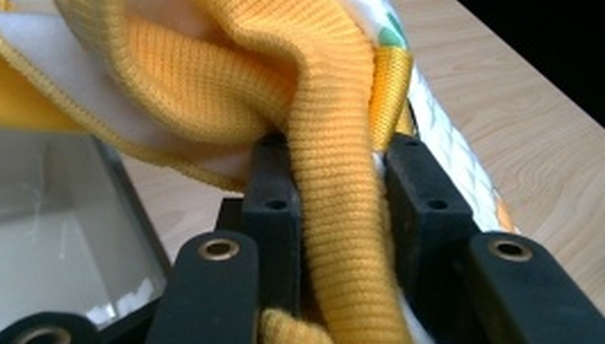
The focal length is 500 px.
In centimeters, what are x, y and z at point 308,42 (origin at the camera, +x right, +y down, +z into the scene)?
(0.1, -2.4, 9.1)

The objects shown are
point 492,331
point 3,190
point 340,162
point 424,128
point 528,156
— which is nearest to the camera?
point 492,331

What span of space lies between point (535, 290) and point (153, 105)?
7.2cm

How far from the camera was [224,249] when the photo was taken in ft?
0.24

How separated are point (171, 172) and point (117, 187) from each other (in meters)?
0.12

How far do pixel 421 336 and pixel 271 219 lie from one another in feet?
0.10

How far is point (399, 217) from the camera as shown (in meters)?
0.08

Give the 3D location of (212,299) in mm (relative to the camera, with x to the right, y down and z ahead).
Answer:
(-11, 16, 62)

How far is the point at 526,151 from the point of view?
18.23 inches

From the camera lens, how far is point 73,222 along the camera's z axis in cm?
27.7

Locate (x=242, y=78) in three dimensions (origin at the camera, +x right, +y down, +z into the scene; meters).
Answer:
(-0.012, -0.018, 0.096)

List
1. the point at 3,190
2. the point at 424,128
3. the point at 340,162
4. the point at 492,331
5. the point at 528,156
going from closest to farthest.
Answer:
1. the point at 492,331
2. the point at 340,162
3. the point at 424,128
4. the point at 3,190
5. the point at 528,156

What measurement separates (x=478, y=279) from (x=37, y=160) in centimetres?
25.9

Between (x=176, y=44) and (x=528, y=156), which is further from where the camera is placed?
(x=528, y=156)

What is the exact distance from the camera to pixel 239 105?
0.329 feet

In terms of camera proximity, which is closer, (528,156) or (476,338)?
(476,338)

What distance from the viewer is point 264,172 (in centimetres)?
8.9

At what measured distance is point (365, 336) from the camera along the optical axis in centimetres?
7.7

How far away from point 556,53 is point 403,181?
1.03 meters

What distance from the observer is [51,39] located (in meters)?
0.10

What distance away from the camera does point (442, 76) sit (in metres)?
0.50

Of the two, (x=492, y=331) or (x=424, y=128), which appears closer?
(x=492, y=331)
